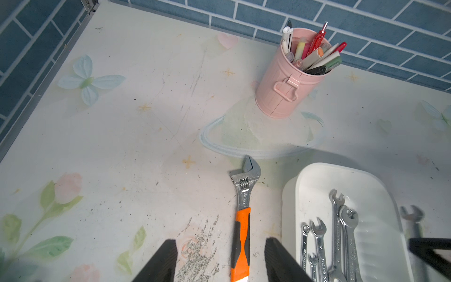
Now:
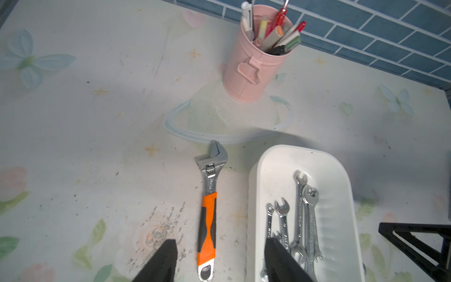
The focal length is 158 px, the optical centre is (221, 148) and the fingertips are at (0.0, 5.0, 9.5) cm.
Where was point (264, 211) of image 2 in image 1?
[299, 231]
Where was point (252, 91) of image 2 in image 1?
[285, 108]
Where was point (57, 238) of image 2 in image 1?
[103, 241]
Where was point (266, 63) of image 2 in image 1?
[305, 82]
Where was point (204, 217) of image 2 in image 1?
[238, 232]
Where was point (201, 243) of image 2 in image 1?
[235, 259]
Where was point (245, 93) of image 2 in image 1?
[278, 110]
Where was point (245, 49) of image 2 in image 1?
[284, 69]
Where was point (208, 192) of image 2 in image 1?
[241, 206]
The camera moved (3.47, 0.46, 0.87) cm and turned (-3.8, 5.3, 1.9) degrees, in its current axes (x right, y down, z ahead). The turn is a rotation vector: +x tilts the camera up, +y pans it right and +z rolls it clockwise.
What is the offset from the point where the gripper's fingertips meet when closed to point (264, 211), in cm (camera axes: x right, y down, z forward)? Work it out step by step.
Same point in image 1: (299, 231)
Lens distortion: small
Without the rotation = (299, 231) rotated by (3.8, -5.3, -1.9) degrees = (282, 213)
Parallax in x = 282 - 264 = 18 px
Pixels from centre = 282 - 221 = 61 px
Depth = (focal length * move right - pixels from centre * move ahead) / parallax = (158 * 3.47 - 61 * 0.87) / 18 = (548.26 - 53.07) / 18 = 495.19 / 18 = 27.5 cm
Right of the camera ~ 7.6 cm
Down from the camera ~ 10.2 cm
From the fingertips = (right, down, depth) - fingertips = (7.6, 10.2, 27.5) - (0.0, 5.0, 9.5) = (7.6, 5.2, 18.0) cm
Would closing now pinch that exact spot? no
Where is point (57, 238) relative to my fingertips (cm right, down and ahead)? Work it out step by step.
Same point in image 1: (103, 241)
Lens distortion: small
Without the rotation = (103, 241) rotated by (3.8, -5.3, -1.9) degrees = (87, 238)
Parallax in x = 87 - 57 = 30 px
Pixels from centre = 87 - 221 = -134 px
Depth = (focal length * move right - pixels from centre * move ahead) / parallax = (158 * 3.47 - (-134) * 0.87) / 30 = (548.26 - (-116.58)) / 30 = 664.84 / 30 = 22.2 cm
Right of the camera ~ -23.2 cm
Down from the camera ~ 11.8 cm
From the fingertips = (right, down, depth) - fingertips = (-23.2, 11.8, 22.2) - (0.0, 5.0, 9.5) = (-23.2, 6.8, 12.7) cm
Would closing now pinch that exact spot? no
